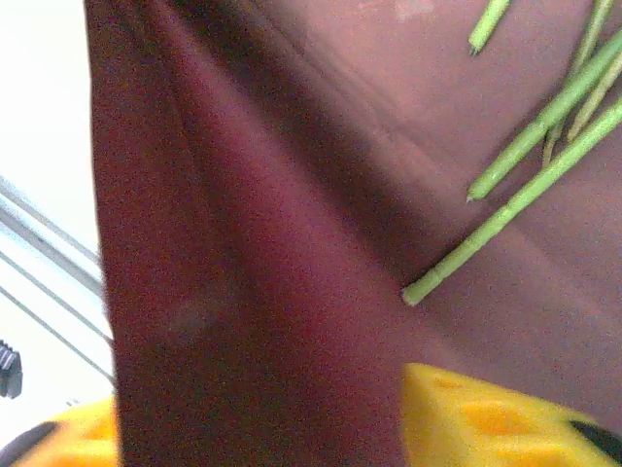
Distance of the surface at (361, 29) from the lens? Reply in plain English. The depth is 13.3 cm.
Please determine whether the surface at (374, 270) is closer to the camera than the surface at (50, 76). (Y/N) Y
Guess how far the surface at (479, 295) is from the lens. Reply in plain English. Depth: 14.5 cm.
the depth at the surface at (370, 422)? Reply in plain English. 18.0 cm or so.
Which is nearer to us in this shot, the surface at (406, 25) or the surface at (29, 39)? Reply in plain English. The nearer one is the surface at (406, 25).
